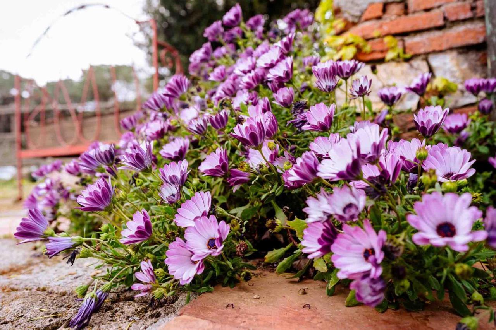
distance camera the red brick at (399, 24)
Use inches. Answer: approximately 48.2 in
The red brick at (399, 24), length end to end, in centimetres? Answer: approximately 25.5 cm
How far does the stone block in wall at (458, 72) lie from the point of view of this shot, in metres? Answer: approximately 1.190 m
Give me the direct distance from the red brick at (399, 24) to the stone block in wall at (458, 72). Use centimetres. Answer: approximately 20.0 cm
